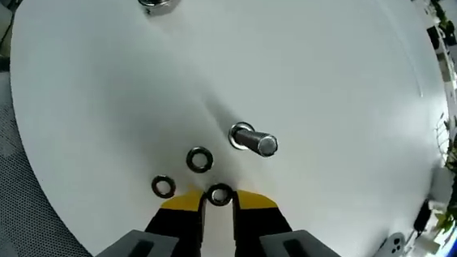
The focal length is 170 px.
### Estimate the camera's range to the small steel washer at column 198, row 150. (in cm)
12.1

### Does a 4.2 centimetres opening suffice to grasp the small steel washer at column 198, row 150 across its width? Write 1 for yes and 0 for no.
1

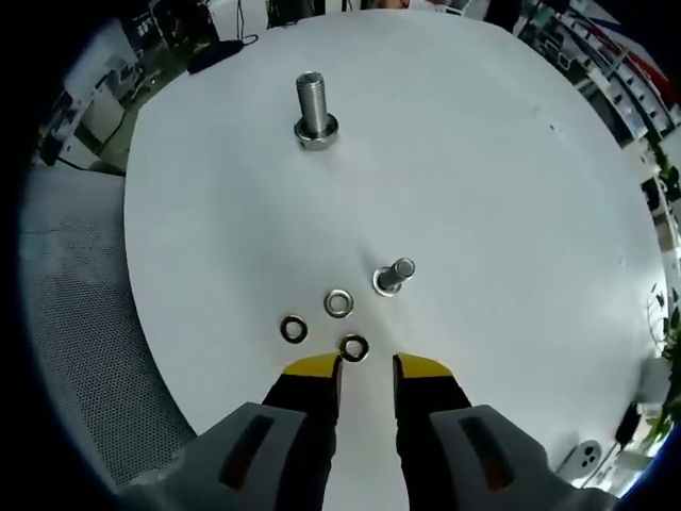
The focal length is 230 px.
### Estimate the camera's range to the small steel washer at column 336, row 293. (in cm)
15.0

